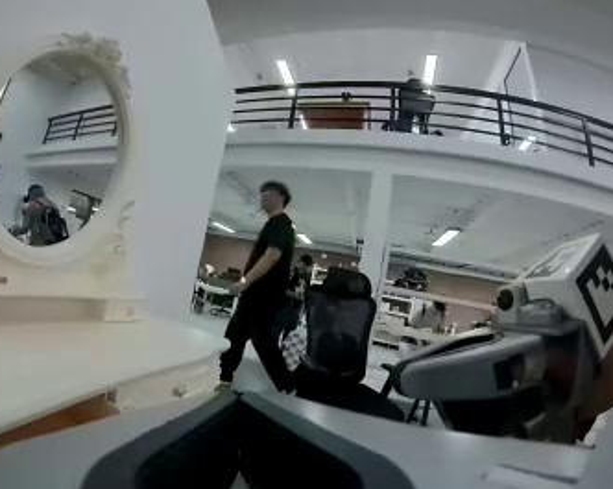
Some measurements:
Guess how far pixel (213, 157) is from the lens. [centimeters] 146.7 cm.
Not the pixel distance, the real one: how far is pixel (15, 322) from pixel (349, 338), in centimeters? I get 173.4 cm.
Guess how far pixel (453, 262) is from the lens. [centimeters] That's 665.0 cm.
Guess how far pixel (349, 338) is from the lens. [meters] 1.791 m.
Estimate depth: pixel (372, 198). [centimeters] The depth is 324.3 cm.
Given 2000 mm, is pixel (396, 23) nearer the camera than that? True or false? False
